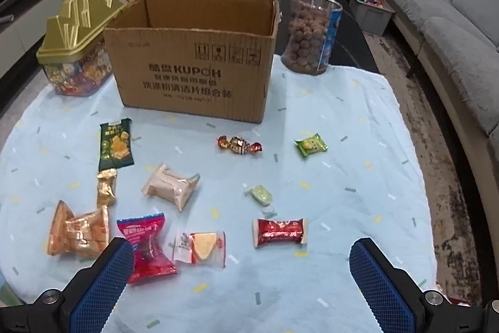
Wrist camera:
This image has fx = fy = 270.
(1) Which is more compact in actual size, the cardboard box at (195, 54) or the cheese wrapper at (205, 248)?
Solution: the cheese wrapper
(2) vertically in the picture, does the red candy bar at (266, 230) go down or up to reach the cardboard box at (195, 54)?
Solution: up
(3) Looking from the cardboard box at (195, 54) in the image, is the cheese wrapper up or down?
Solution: down
